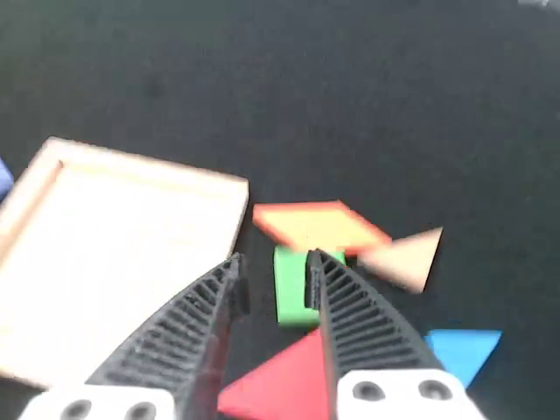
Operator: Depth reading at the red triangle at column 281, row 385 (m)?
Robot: roughly 0.159 m
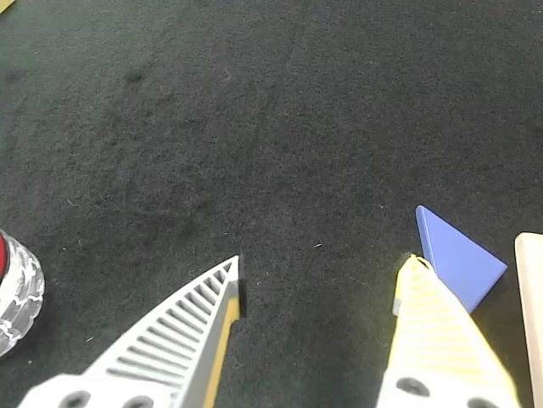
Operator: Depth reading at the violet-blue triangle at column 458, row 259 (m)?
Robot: roughly 0.176 m
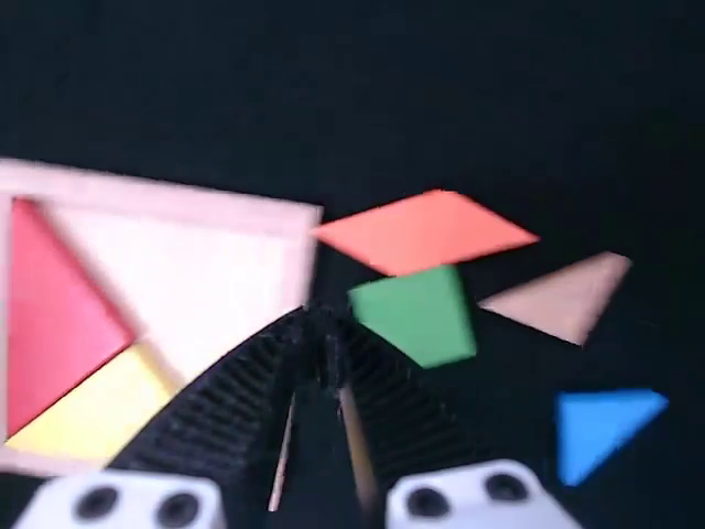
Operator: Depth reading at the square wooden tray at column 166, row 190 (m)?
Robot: roughly 0.181 m
